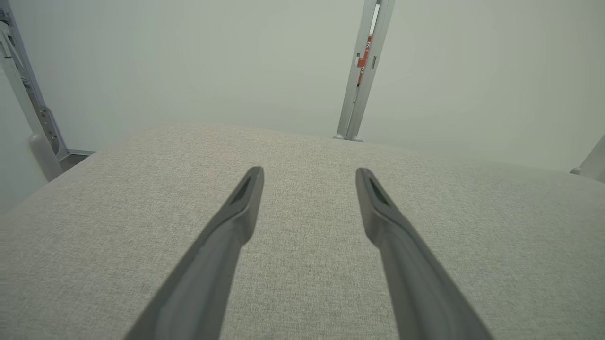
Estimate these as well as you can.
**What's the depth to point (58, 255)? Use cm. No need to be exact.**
19 centimeters

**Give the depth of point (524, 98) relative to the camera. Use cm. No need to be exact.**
72 centimeters

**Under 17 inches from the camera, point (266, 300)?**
yes

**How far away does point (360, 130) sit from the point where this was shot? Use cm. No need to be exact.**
79 centimeters

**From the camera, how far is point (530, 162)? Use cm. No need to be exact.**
85 centimeters

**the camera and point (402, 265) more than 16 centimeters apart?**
no

